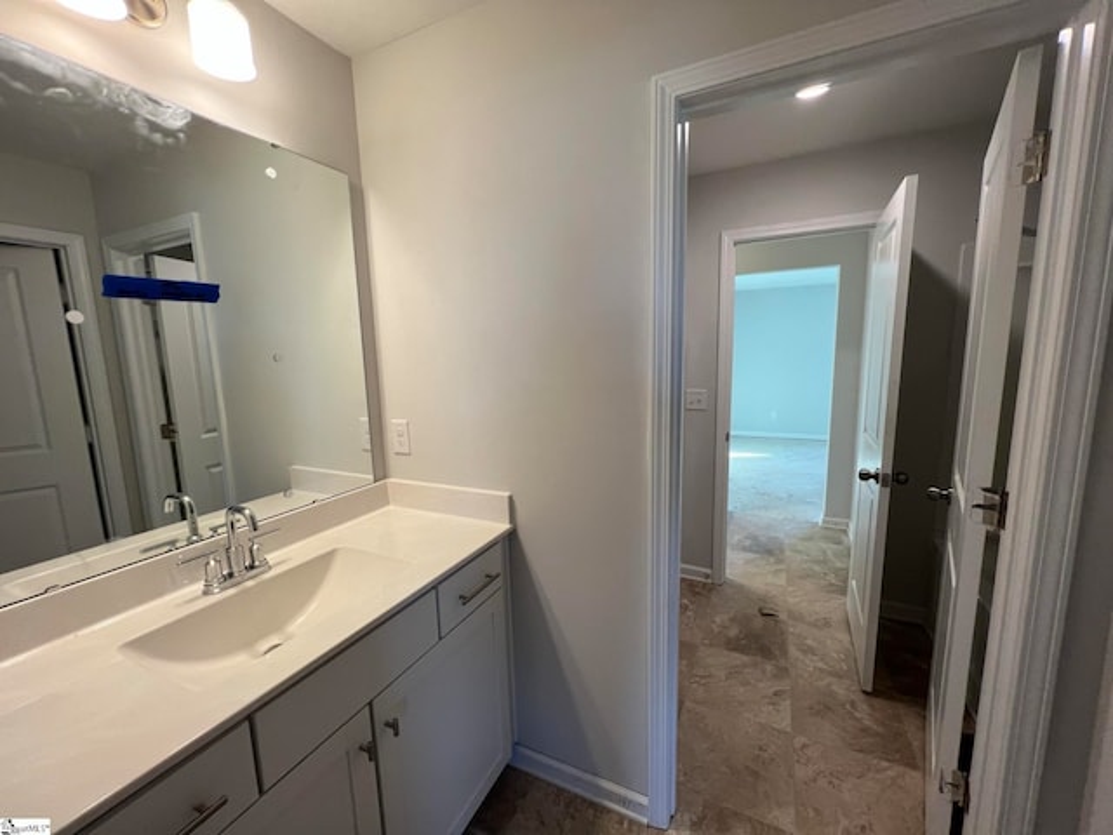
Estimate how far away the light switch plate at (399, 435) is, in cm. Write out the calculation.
Edges: (398, 418), (401, 456)
Actual span ≈ 13.6 cm
Span in pixels = √((401 - 398)² + (456 - 418)²) = 38 px
Focal length ≈ 450 px
Distance = focal length · actual span / span in pixels = 450 · 13.6 / 38 = 161.1 cm
